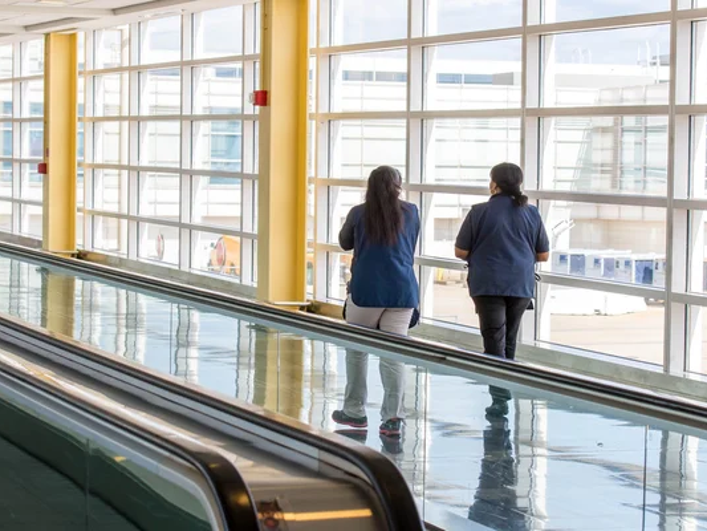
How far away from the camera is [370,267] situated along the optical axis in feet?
31.7

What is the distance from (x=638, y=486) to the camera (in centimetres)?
607

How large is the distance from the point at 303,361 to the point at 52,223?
17259 millimetres

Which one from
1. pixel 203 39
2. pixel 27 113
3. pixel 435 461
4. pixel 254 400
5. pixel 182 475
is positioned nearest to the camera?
pixel 182 475

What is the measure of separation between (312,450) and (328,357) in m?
3.99

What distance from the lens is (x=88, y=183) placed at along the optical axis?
26.1m

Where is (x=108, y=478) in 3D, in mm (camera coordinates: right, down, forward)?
(-884, 767, 4746)

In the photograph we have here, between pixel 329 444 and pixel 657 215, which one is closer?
pixel 329 444

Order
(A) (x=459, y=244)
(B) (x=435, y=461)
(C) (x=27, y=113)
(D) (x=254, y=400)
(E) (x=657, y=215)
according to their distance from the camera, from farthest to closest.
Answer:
(C) (x=27, y=113) > (E) (x=657, y=215) > (A) (x=459, y=244) > (D) (x=254, y=400) > (B) (x=435, y=461)

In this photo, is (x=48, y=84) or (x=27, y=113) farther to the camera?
(x=27, y=113)

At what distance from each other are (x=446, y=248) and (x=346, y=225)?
611cm

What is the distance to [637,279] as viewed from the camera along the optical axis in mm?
12742

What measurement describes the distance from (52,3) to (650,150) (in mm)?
10319

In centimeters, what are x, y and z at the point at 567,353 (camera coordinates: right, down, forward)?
(212, 87, 1303)

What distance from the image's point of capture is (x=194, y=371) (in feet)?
30.8

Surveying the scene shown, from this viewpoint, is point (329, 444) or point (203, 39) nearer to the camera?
point (329, 444)

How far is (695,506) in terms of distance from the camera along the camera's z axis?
232 inches

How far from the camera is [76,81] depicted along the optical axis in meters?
24.8

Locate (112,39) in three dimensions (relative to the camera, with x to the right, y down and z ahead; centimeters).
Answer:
(-473, -443, 2584)

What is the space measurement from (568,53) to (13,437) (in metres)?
9.14

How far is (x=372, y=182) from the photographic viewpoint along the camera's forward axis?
953 cm

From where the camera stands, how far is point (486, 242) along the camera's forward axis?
10.0m

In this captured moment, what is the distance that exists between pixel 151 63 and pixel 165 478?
19381mm
